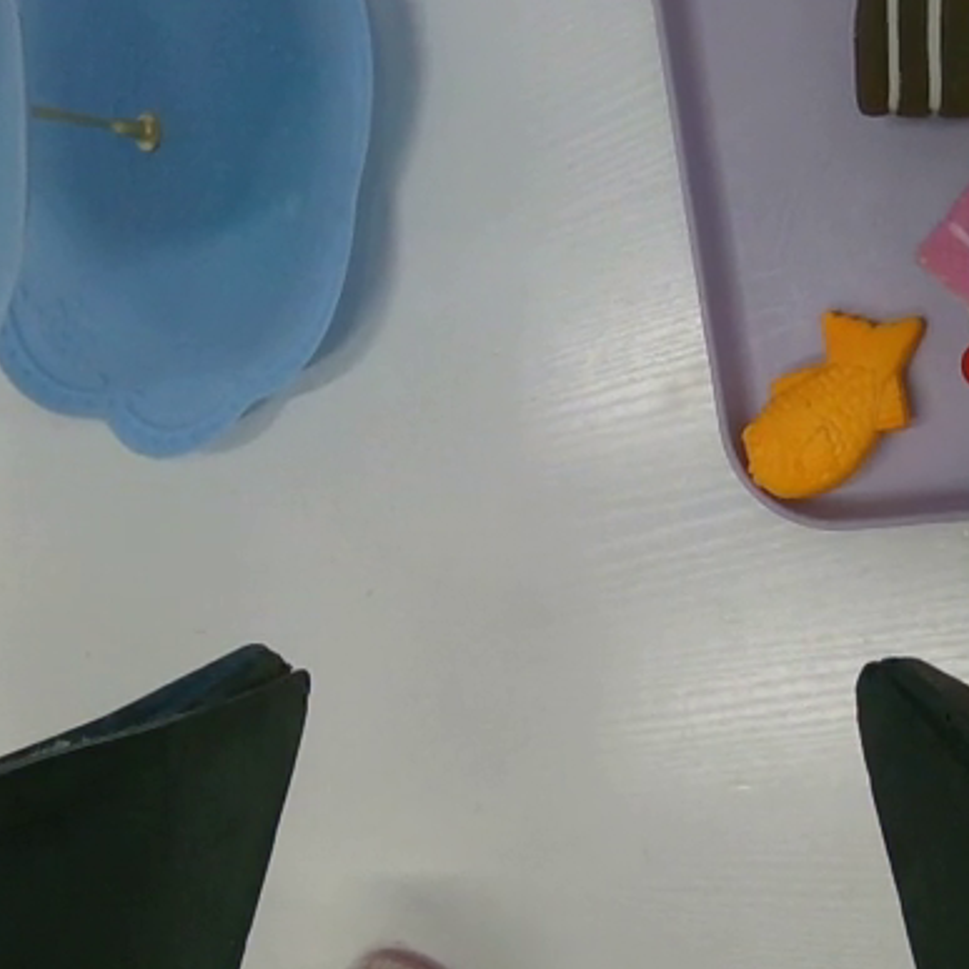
**Question:** Panning which way, right or left, would be sensible if you want the orange fish-shaped pastry at <815, 434> centred in the shot?
A) left
B) right
**Answer:** B

**Question:** If the gripper needs to retreat from the orange fish-shaped pastry at <815, 434>, does it go left or right from the camera's viewpoint?
A) left
B) right
**Answer:** A

**Question:** Reading the photo right to left like a line of Arabic text, do you come to the lilac rectangular tray at <815, 201> after or before the photo's centre?
A) after
B) before
**Answer:** B

